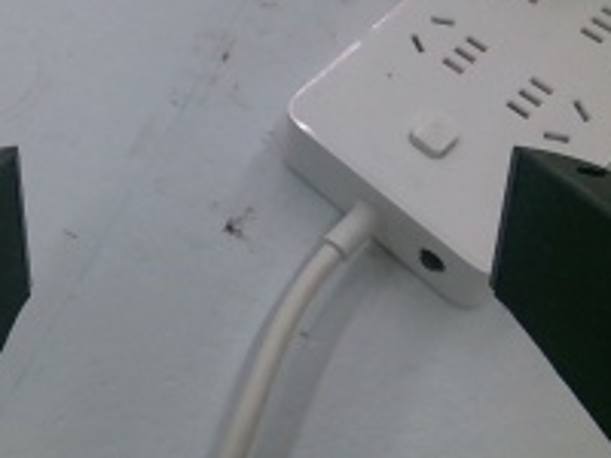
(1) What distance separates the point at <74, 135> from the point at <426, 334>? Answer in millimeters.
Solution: It's about 145 millimetres.
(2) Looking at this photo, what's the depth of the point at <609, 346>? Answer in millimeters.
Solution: Maybe 90 millimetres.
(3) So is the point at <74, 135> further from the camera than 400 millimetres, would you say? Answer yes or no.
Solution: No
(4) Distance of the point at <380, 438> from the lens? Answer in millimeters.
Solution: Somewhere near 208 millimetres.
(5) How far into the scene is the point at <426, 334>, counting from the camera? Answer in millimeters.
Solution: The camera is 222 millimetres from the point at <426, 334>.
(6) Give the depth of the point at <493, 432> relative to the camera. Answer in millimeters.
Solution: About 211 millimetres from the camera.
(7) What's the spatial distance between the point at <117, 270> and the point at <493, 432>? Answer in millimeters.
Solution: About 128 millimetres apart.
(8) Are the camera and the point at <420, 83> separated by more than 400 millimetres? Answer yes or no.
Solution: No
